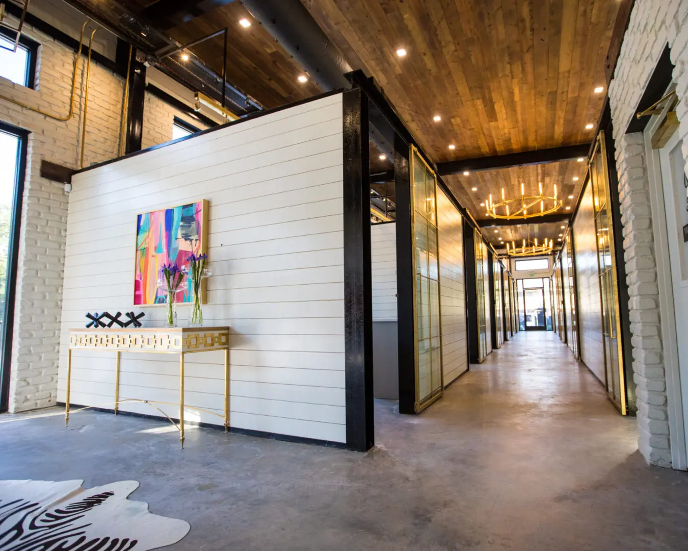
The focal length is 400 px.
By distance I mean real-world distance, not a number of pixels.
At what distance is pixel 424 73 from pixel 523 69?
123 centimetres

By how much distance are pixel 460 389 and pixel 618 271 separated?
2719 mm

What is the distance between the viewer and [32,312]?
15.4ft

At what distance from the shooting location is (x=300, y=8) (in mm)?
3807

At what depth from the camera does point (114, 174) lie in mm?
4785

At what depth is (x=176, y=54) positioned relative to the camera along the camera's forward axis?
480cm

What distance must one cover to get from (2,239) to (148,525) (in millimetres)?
4237

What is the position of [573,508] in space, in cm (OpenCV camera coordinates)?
(122, 124, 212)

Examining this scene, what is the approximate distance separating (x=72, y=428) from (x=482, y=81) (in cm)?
619

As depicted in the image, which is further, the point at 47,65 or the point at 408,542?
the point at 47,65

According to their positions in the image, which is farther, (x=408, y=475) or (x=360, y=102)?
(x=360, y=102)

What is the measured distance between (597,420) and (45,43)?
24.6 feet

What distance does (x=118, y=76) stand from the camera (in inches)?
220

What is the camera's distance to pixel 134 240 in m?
4.52

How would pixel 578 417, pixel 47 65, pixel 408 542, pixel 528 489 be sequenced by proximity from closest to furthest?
pixel 408 542 < pixel 528 489 < pixel 578 417 < pixel 47 65

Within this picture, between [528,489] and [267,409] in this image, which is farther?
[267,409]

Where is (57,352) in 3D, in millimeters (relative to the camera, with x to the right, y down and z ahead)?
(-3515, 942, 4891)

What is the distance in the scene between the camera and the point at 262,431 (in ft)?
11.4

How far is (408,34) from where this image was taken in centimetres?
447

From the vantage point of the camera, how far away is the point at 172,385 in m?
4.08

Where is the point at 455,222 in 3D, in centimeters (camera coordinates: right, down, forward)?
(212, -101, 756)

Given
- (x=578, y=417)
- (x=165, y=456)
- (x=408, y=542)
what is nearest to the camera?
(x=408, y=542)

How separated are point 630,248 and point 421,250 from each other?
7.46ft
